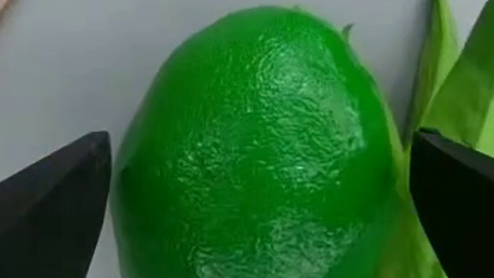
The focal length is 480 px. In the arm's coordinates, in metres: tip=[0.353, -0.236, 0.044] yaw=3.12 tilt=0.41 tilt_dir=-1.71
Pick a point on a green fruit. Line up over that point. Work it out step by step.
Green fruit: pixel (258, 175)
Where the gripper would land: (271, 155)
Offset right in the picture ≈ -0.004 m
Offset up in the picture ≈ -0.003 m
Picture right, in the arm's axes = (cos(yaw), sin(yaw)) = (cos(3.12), sin(3.12)) = (-1.000, 0.022)
Picture up, in the arm's axes = (-sin(yaw), cos(yaw)) = (-0.022, -1.000)
Move = offset right × picture right + offset up × picture up = -0.004 × (-1.000, 0.022) + (-0.003) × (-0.022, -1.000) = (0.004, 0.003) m
Goal = tip + move = (0.353, -0.236) + (0.004, 0.003) = (0.357, -0.233) m
Length of the move = √(0.004² + 0.003²) = 0.005 m
Lined up to begin with (within 0.02 m)? 0.005 < 0.02, so yes
